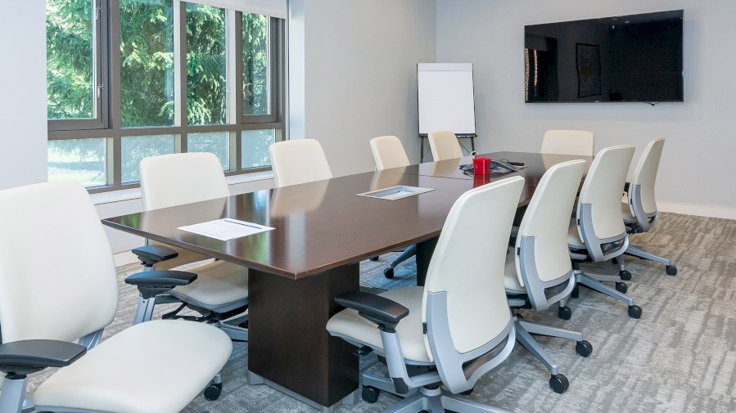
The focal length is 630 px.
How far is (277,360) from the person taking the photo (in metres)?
2.65

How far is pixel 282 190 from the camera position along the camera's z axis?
346 centimetres

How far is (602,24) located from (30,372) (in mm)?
7063

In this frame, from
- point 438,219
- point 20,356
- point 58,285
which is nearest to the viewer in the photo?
point 20,356

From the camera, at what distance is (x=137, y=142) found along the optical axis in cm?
520

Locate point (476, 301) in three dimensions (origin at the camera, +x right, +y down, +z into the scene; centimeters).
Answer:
(35, 31, 207)

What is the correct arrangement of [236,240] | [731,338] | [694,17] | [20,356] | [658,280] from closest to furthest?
1. [20,356]
2. [236,240]
3. [731,338]
4. [658,280]
5. [694,17]

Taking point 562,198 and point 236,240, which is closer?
point 236,240

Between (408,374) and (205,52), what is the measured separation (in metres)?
4.48

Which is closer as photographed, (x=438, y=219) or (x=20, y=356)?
(x=20, y=356)

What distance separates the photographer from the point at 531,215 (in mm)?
2624

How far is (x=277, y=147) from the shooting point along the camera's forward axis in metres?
3.92

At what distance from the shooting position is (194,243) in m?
2.19

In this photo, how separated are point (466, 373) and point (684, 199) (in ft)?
19.5

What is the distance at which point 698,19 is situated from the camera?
6740mm

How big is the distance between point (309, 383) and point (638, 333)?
6.42 feet

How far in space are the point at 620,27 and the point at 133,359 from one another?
6725 millimetres

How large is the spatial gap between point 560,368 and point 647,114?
16.5 ft

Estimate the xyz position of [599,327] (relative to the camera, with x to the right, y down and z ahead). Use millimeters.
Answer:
(1286, 674, 3579)

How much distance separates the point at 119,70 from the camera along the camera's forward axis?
4926 millimetres

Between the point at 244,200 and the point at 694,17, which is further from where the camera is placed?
the point at 694,17

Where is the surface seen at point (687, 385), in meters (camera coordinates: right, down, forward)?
(1.41, 0.79, 2.85)

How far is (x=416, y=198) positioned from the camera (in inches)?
127
